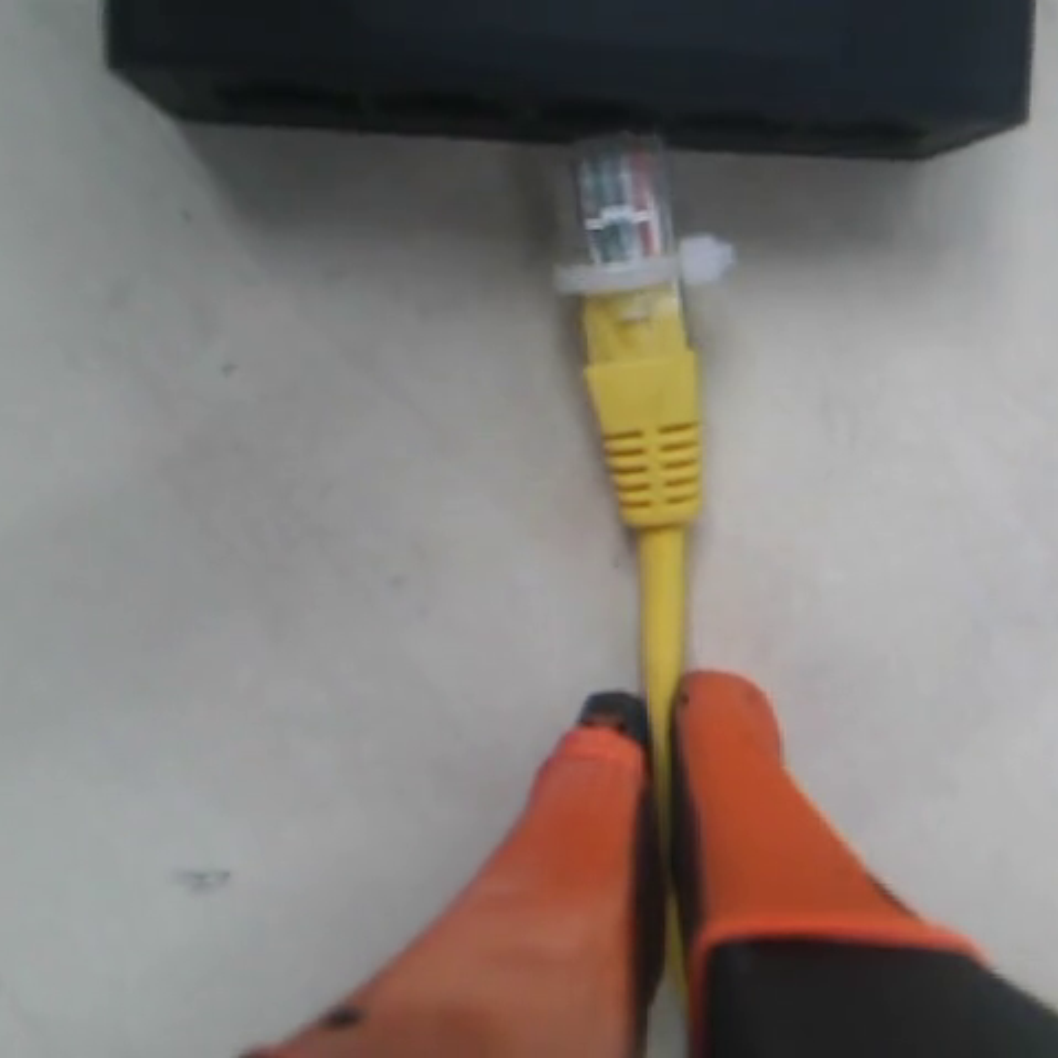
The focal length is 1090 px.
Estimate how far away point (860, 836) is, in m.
0.137
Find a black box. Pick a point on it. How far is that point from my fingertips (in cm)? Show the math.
Where the fingertips would meet: pixel (666, 787), depth ≈ 12.0 cm
Black box: pixel (842, 76), depth ≈ 10.3 cm
Forward = object depth − fingertip depth = 10.3 − 12.0 = -1.7 cm
Right of the fingertips ≈ 1.6 cm
Down from the fingertips ≈ -7.2 cm
Total distance = √(forward² + right² + down²) = √((-1.7)² + 1.6² + (-7.2)²) = 7.6 cm
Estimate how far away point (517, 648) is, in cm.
12.5
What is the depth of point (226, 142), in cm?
11.3
